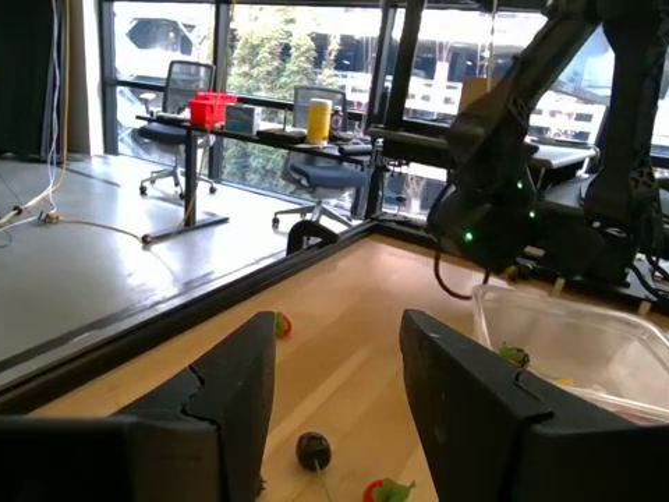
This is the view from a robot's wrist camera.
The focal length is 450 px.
Quick check: how far is the surface at (38, 175) from the surface at (482, 183)?

161.0 inches.

Estimate the real-world distance between the surface at (315, 326) and the surface at (411, 462).

7.3 inches.

Report the depth value at the surface at (482, 183).

20.6 inches.

64 inches — is the surface at (38, 175) closer than that to the camera?

Nope.

Depth of the surface at (315, 326) from the viewer?

18.4 inches.

What is the depth separation between the surface at (68, 402) and the surface at (262, 194), the farther of the two?

129.5 inches.

